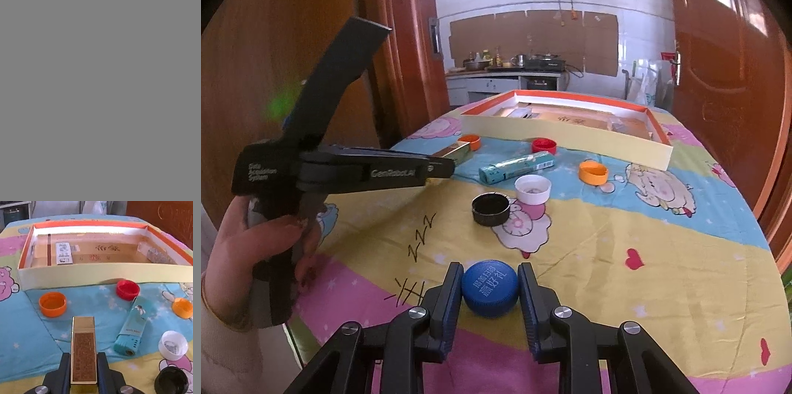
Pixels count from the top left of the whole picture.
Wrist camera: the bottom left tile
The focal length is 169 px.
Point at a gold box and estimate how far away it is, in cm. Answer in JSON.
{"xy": [83, 352], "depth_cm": 11.6}
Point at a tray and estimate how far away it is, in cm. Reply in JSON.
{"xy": [108, 277], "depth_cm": 21.9}
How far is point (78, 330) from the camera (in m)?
0.13
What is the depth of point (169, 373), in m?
0.13
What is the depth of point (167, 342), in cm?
15.1
